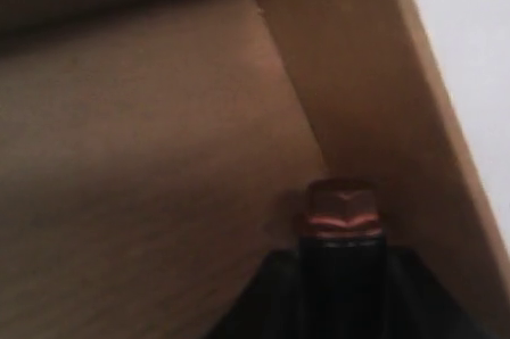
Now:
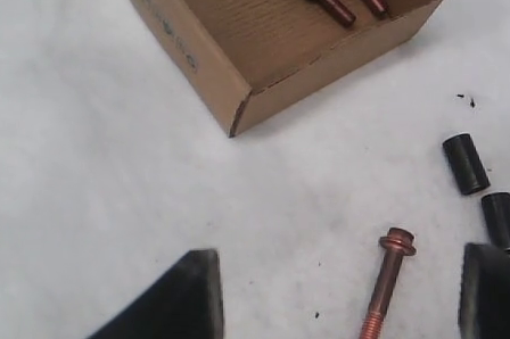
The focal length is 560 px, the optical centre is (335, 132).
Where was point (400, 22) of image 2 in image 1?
out of view
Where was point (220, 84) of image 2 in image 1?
out of view
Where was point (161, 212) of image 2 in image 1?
out of view
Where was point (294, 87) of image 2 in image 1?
out of view
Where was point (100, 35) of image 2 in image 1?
out of view
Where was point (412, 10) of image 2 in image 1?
out of view
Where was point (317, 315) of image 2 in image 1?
out of view
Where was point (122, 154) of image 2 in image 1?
out of view
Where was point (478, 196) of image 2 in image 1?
out of view
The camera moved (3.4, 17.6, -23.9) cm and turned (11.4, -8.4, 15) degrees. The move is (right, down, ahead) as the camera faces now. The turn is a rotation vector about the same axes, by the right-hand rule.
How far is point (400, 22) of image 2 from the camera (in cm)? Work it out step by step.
In image 1: out of view, so can't triangulate
Depth ≈ 32.3 cm
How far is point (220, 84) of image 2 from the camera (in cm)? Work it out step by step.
In image 1: out of view, so can't triangulate
Depth ≈ 27.6 cm
